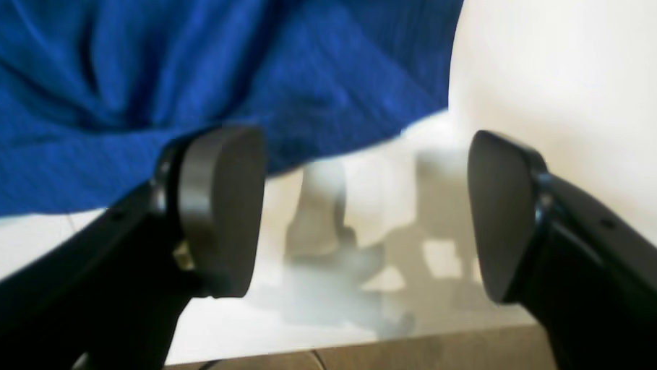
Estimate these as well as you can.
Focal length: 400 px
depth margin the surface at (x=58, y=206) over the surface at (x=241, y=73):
3.5 centimeters
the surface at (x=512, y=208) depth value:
8.4 centimeters
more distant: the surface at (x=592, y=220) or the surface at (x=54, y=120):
the surface at (x=54, y=120)
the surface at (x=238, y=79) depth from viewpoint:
15.5 centimeters
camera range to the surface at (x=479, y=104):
15.4 centimeters
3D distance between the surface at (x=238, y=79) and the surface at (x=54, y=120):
8.3 centimeters
